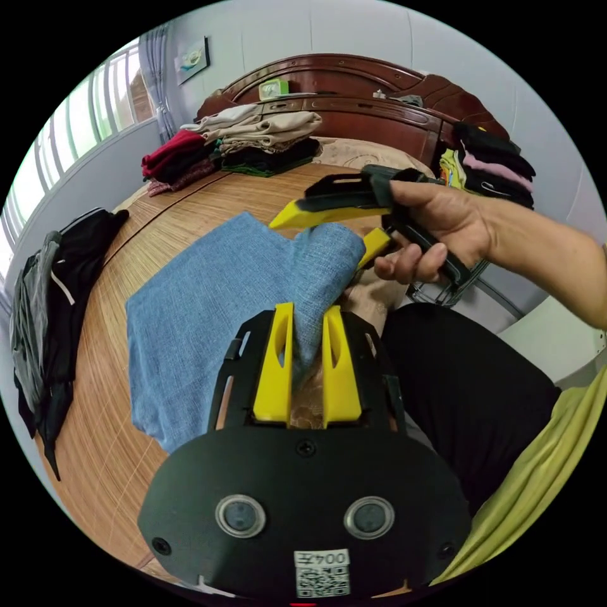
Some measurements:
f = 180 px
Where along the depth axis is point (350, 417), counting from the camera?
61 mm

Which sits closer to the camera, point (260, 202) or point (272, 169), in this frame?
Point (260, 202)

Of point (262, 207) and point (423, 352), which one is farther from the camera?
Point (262, 207)

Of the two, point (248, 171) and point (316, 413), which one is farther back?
Point (248, 171)

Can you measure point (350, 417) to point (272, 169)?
874 mm

